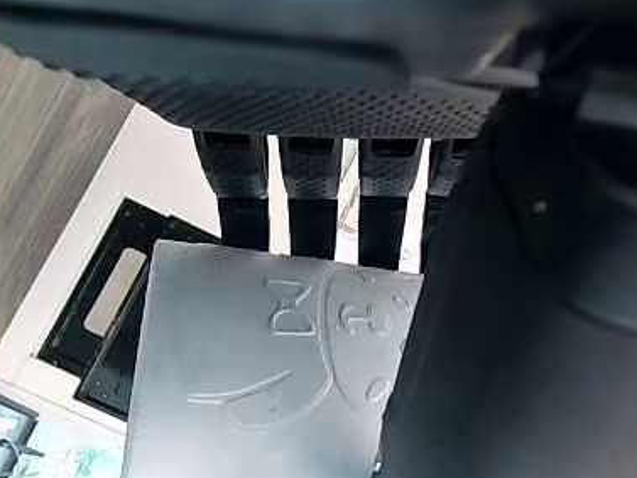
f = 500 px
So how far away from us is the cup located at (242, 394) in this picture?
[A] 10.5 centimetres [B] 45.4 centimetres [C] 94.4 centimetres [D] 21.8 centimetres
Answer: [A]
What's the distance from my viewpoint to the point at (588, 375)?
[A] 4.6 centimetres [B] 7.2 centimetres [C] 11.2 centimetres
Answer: [A]
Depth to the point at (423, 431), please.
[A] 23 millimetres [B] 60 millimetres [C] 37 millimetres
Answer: [B]
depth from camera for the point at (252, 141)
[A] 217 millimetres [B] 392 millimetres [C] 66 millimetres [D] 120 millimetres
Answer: [D]
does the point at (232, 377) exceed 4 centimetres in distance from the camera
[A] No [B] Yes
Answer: [B]
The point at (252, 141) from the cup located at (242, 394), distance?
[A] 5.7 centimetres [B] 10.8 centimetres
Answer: [A]
